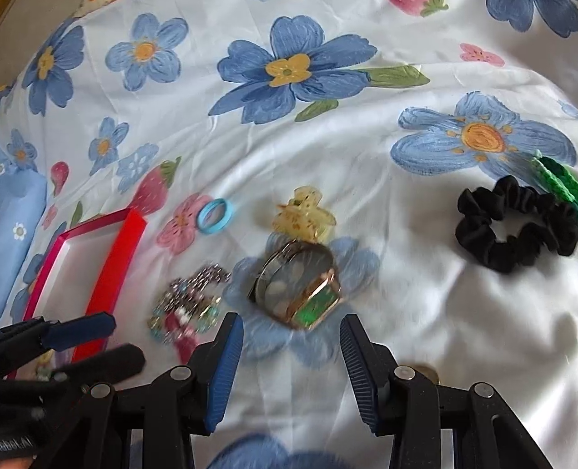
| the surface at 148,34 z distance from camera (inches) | 15.3 |
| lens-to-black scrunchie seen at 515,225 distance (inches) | 5.0 |
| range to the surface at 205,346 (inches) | 3.7 |
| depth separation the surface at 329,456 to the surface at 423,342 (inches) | 0.9 |
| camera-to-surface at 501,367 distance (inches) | 3.7 |
